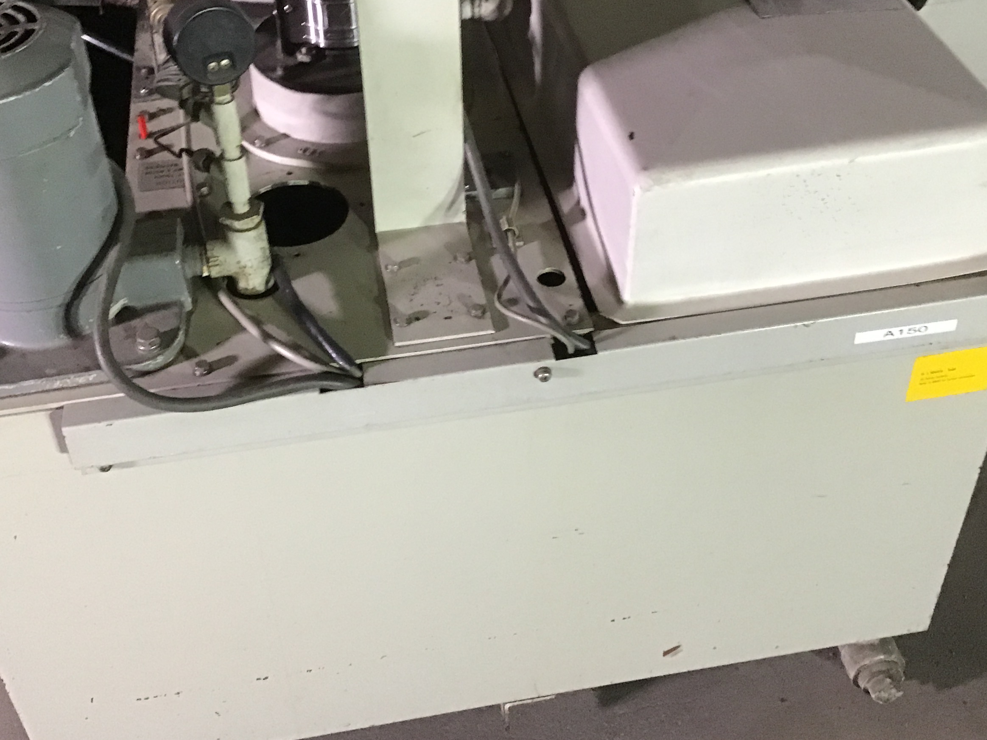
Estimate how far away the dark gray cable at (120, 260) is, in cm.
90.9
